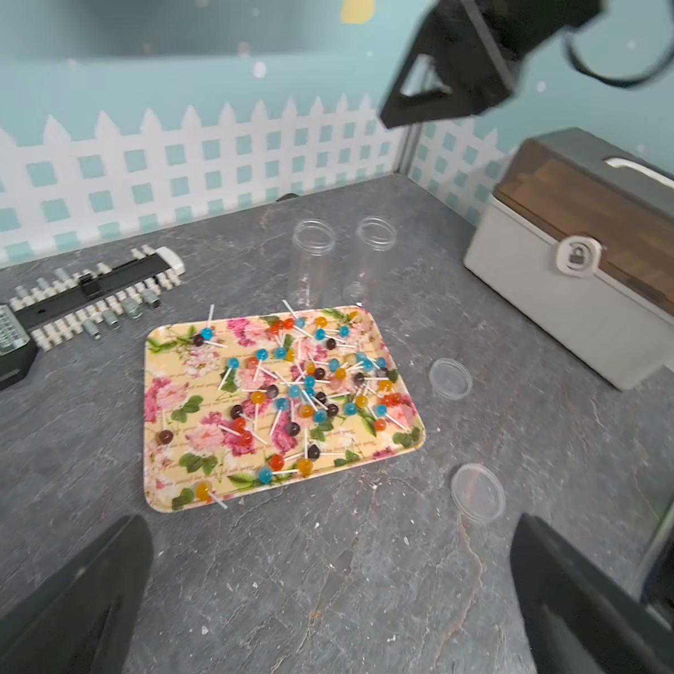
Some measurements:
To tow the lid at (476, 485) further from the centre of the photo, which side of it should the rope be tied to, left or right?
Right.

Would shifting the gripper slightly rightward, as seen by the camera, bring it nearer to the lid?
Yes.

